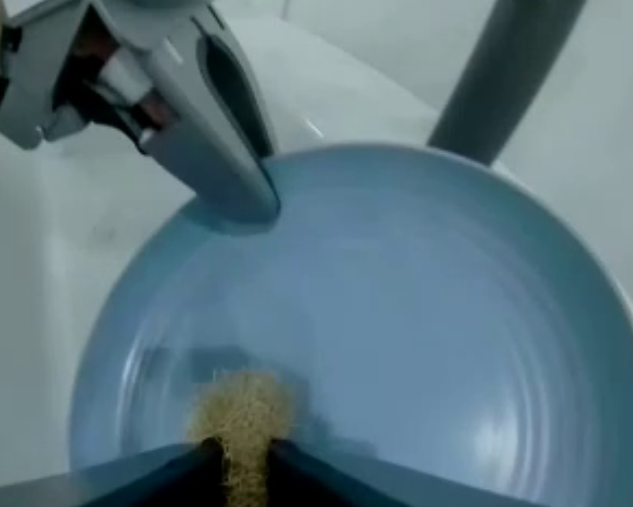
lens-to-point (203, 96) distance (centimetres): 11.9
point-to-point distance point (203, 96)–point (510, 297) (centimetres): 14.9
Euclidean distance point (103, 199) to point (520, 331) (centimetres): 29.0
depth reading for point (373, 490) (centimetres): 6.6
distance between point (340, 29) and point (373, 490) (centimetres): 43.4
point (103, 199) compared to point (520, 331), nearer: point (520, 331)
